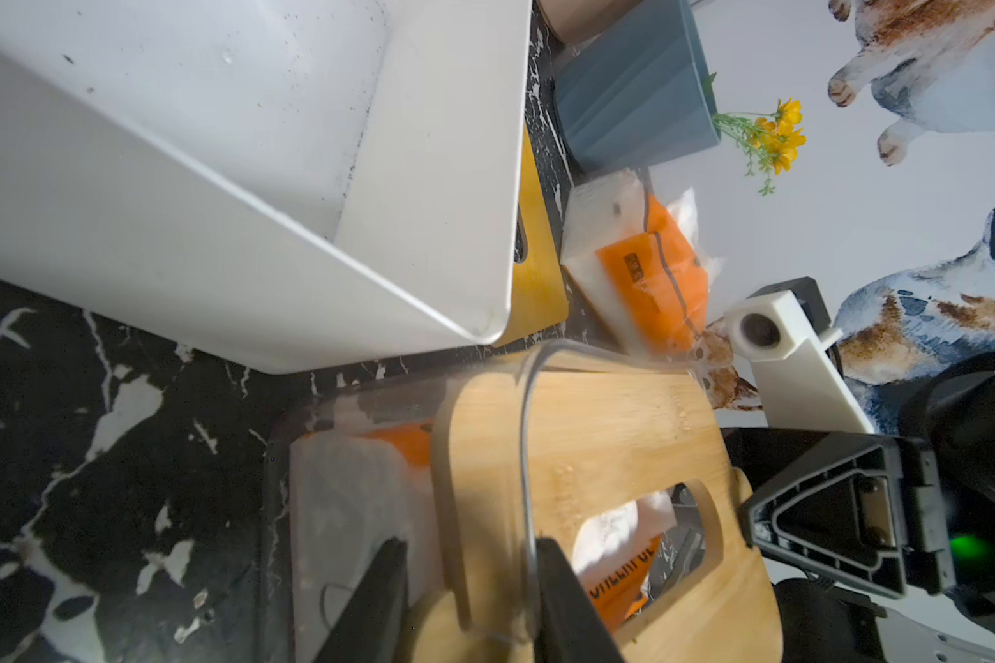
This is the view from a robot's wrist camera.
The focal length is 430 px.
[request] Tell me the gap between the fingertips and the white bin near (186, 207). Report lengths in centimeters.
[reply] 8.5 cm.
